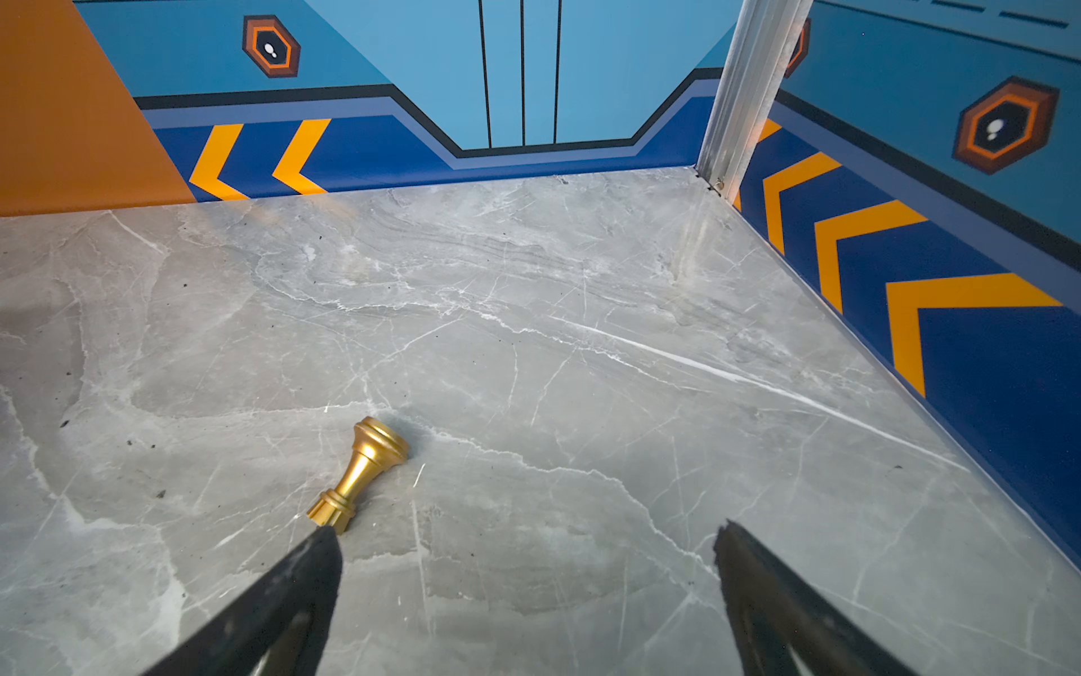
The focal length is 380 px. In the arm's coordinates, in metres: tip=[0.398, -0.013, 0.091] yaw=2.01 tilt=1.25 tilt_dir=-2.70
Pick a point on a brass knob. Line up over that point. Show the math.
Brass knob: pixel (360, 474)
Going straight down, the gripper lands at: (527, 614)
Gap right in the image ≈ -0.077 m
Gap up in the image ≈ 0.048 m
Image right, in the arm's axes = (cos(yaw), sin(yaw)) = (cos(2.01), sin(2.01)) = (-0.425, 0.905)
Image up, in the arm's axes = (-sin(yaw), cos(yaw)) = (-0.905, -0.425)
Move = gap right × image right + gap up × image up = -0.077 × (-0.425, 0.905) + 0.048 × (-0.905, -0.425) = (-0.011, -0.090) m
New position = tip + move = (0.398, -0.013) + (-0.011, -0.090) = (0.387, -0.103) m
Length of the move = √((-0.011)² + (-0.090)²) = 0.091 m
Lined up before the move (within 0.02 m)? 0.091 ≥ 0.02, so no
